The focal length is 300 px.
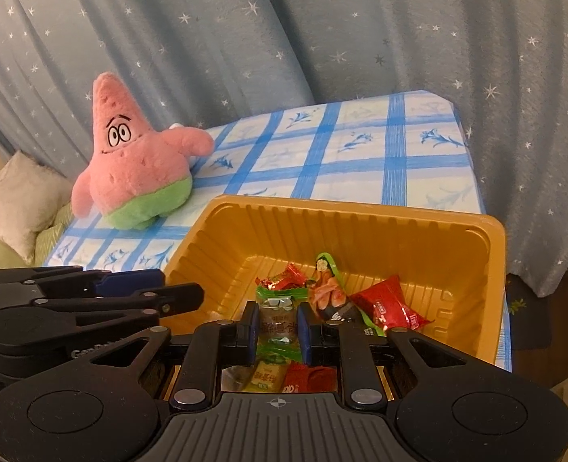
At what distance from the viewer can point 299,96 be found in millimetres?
557

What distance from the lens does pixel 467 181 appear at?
292mm

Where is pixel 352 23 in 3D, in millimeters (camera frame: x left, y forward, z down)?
(-132, 468, -396)

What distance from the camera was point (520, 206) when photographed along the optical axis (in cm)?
63.8

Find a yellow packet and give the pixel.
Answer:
(264,376)

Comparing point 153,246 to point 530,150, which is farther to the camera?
point 530,150

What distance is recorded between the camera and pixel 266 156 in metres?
0.48

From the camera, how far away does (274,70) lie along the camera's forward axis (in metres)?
0.52

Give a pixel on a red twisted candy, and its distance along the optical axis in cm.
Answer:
(287, 279), 27.1 cm

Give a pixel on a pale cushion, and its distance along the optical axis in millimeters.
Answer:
(20,204), 918 millimeters

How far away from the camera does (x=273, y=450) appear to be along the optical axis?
42 mm

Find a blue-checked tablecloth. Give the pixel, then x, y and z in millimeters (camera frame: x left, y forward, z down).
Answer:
(359, 152), at (-104, 398, -108)

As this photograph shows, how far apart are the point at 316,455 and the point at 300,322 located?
0.266 ft

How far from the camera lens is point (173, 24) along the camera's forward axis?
0.57 m

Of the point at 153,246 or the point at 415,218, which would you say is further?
the point at 153,246

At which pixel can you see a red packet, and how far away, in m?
(305,378), 0.198 m

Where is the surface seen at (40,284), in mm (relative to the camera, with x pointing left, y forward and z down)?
(149, 139, 32)

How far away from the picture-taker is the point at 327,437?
45 millimetres

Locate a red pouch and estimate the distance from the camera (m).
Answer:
(389, 307), 0.202 m

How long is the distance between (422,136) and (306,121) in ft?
0.72

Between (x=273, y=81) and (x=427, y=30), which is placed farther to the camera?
(x=273, y=81)

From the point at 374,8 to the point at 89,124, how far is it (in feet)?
2.96

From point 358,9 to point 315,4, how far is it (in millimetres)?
81
